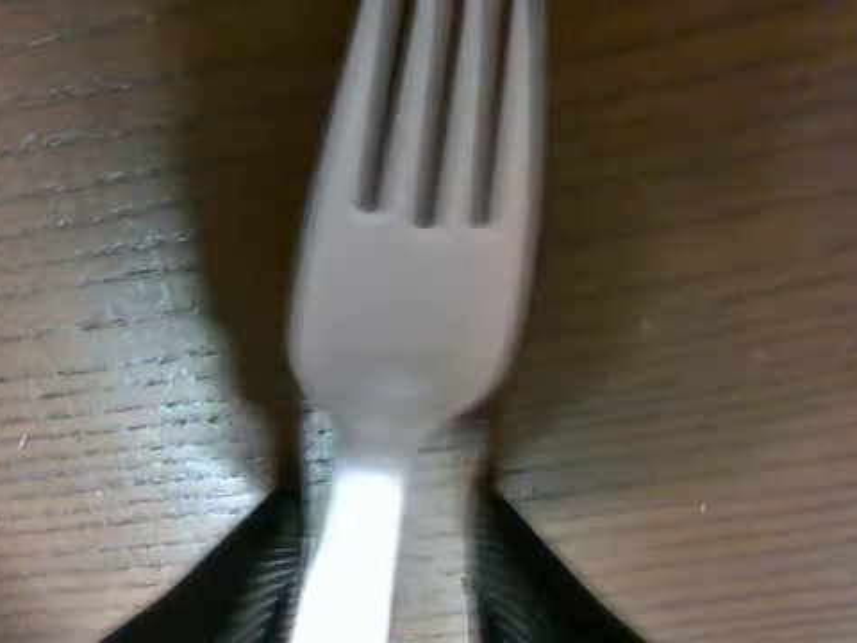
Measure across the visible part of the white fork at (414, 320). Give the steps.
Real size ~ 3.1 cm
Opposite edges: (295, 302), (517, 336)
Size in the image = sqrt((517 - 295)**2 + (336 - 302)**2) = 225 px
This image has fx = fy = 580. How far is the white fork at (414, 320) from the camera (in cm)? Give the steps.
Depth = focal length * real size / size in the image = 580 * 3.1 / 225 = 8.0 cm
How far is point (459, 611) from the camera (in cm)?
10.8
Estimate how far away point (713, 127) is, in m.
0.069
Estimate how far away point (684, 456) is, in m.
0.092
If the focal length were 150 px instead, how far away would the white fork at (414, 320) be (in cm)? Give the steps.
Depth = focal length * real size / size in the image = 150 * 3.1 / 225 = 2.1 cm
